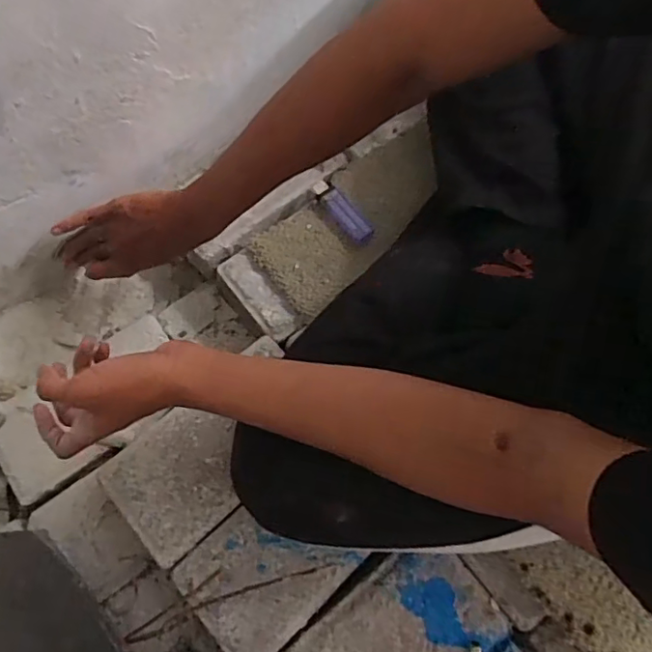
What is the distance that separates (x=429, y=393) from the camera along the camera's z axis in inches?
16.14

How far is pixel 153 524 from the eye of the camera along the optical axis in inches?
18.79

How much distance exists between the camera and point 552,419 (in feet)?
1.328

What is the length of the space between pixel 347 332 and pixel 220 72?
280mm

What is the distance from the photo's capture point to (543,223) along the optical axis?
0.504 m

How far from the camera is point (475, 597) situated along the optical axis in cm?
51.9

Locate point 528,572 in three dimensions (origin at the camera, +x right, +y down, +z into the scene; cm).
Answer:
(16.9, 20.9, 52.4)

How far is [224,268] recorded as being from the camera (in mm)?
580

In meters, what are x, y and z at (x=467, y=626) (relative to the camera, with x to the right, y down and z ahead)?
(0.115, 0.251, 0.510)

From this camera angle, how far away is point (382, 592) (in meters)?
0.504

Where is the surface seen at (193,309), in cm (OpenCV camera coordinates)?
(-15.0, -1.9, 61.3)

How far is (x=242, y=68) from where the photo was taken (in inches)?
21.32

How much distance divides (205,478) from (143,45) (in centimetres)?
37.6

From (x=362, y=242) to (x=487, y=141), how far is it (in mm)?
152

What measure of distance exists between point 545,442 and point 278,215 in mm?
350

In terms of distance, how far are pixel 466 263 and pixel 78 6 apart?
14.54 inches

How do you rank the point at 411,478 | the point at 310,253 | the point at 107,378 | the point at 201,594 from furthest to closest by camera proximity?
the point at 310,253, the point at 201,594, the point at 411,478, the point at 107,378

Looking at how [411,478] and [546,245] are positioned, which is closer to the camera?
[411,478]

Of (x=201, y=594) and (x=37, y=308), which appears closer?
(x=201, y=594)

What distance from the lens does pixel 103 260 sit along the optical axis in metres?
0.543

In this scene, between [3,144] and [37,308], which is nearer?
[3,144]

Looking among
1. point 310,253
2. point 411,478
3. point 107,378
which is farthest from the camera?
point 310,253

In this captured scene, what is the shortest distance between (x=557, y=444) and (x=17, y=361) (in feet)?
1.733
